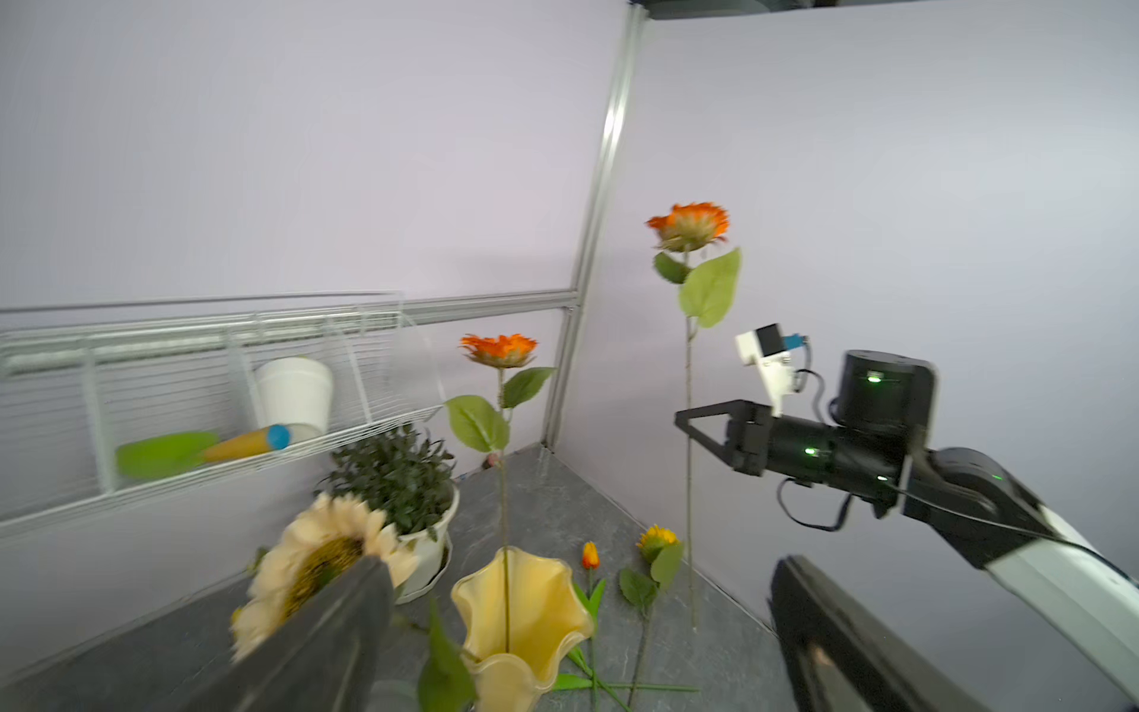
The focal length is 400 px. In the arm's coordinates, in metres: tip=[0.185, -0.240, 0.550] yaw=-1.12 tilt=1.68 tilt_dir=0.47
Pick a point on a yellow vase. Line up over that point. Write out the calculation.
Yellow vase: pixel (551, 621)
Spot straight below the gripper: below the picture
Gap right in the picture ≈ 0.046 m
Gap up in the picture ≈ 0.256 m
Picture right, in the arm's axes = (cos(yaw), sin(yaw)) = (cos(-1.12), sin(-1.12)) = (0.436, -0.900)
Picture up, in the arm's axes = (-sin(yaw), cos(yaw)) = (0.900, 0.436)
Move = gap right · picture right + gap up · picture up = 0.046 · (0.436, -0.900) + 0.256 · (0.900, 0.436) = (0.250, 0.070) m
New position = tip + move = (0.185, -0.240) + (0.250, 0.070) = (0.435, -0.170) m
Length of the move = √(0.250² + 0.070²) = 0.260 m
Already lined up (within 0.02 m)? 0.260 ≥ 0.02, so no
